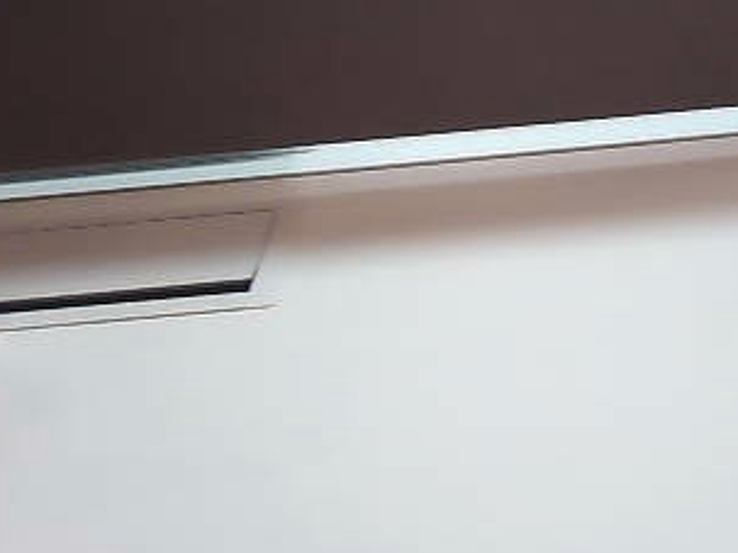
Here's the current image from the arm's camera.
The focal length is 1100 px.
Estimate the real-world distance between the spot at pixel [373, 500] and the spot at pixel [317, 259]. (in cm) Approx. 19 centimeters
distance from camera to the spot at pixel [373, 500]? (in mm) Approx. 387 millimeters
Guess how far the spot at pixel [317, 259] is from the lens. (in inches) Approx. 22 inches
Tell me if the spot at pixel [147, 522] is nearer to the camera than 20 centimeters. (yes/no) No
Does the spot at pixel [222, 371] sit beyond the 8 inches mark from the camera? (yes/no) Yes
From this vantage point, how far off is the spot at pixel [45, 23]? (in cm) Approx. 59 centimeters
